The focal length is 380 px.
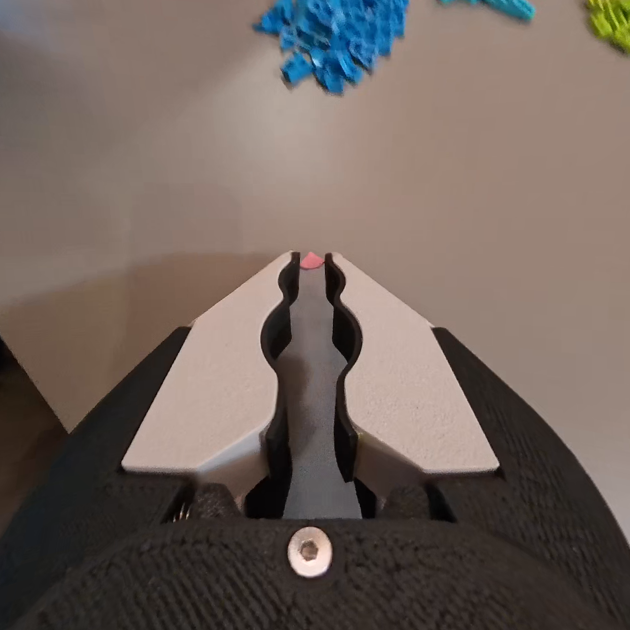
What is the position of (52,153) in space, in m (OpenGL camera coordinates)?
(-0.131, 0.082, -0.183)

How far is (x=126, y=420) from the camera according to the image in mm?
74

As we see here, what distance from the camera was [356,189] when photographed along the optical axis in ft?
0.61

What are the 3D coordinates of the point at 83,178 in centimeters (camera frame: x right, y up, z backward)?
(-11.3, 6.8, -18.0)

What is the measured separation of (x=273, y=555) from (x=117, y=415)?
0.137ft

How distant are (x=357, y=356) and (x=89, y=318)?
129mm

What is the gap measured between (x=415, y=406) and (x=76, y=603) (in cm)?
5.9

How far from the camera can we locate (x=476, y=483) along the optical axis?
0.211 feet

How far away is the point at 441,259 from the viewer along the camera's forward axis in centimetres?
17.7

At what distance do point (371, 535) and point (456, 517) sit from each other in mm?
15

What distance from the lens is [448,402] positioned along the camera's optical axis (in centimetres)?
7.8

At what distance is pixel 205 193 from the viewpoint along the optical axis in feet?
0.59

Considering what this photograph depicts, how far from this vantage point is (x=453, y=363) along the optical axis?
0.09 m

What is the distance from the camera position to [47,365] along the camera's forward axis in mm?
156

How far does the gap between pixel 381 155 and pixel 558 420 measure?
0.15 meters

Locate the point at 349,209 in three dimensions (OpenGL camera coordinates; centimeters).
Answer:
(1.7, 5.3, -18.2)

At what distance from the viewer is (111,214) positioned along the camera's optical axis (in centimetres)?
17.6
